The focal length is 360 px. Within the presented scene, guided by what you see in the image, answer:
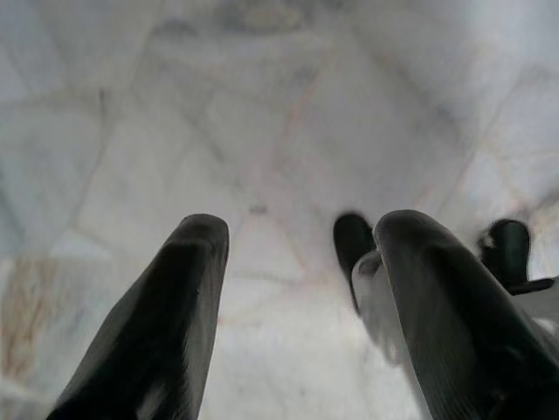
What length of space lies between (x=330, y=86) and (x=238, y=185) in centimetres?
24.3

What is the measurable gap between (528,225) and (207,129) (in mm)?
590

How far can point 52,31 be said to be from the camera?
2.561ft

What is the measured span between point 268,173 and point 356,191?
16.2cm

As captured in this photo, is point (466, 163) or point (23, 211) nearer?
point (466, 163)

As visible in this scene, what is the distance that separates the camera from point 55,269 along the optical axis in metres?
0.738

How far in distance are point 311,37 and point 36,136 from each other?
24.85 inches

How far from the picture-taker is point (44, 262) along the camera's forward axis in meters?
0.742

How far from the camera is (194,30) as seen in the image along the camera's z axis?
65.6 cm

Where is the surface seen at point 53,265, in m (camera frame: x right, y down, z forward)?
(-0.478, 0.119, 0.738)

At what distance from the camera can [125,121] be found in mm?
691

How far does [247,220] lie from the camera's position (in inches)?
25.84

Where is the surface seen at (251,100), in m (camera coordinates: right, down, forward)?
(-0.055, -0.198, 0.646)

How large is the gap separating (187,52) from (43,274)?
1.793 ft

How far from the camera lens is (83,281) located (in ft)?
2.370

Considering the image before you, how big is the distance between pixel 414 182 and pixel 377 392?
0.385 metres

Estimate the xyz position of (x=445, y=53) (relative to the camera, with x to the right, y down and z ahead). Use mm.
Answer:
(282, -267, 605)

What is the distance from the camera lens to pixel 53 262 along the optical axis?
0.738m

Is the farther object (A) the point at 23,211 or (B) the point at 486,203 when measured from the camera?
(A) the point at 23,211

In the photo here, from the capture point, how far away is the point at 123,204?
0.699 m
